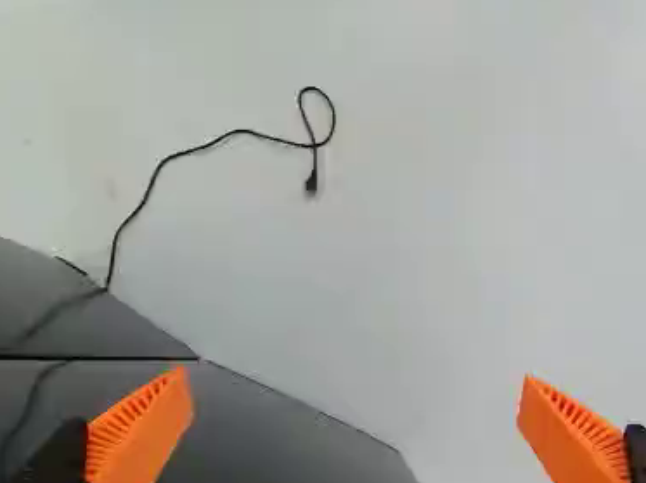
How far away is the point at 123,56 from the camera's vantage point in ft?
3.89

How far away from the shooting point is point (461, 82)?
111.2 centimetres

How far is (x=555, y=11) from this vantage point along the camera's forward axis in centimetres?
116.0

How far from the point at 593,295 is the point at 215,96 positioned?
41.60 inches

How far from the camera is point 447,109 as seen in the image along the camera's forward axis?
3.576 ft

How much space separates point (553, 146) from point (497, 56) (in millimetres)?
287

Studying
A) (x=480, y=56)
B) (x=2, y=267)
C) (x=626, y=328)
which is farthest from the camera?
(x=480, y=56)

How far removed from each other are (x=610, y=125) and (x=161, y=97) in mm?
1153

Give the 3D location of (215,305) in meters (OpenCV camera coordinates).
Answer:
(-0.243, 0.153, 0.967)

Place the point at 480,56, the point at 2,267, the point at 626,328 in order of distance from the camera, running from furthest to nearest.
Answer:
1. the point at 480,56
2. the point at 626,328
3. the point at 2,267

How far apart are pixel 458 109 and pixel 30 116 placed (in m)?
1.08

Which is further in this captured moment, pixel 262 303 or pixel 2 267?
pixel 262 303

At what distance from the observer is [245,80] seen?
114.4 cm

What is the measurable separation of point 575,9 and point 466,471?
4.084 feet

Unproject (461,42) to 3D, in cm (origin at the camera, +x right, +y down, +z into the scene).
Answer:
(37.3, -52.2, 114.7)

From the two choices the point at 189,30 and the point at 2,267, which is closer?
the point at 2,267

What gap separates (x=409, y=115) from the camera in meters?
1.09

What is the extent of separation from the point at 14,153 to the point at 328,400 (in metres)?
0.98

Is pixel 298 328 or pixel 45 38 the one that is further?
pixel 45 38

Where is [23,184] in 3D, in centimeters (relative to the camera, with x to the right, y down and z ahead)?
(-72.6, -13.1, 110.1)

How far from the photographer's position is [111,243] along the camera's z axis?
1.04m

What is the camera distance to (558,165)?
1031 mm

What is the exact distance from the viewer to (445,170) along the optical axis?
3.413 ft
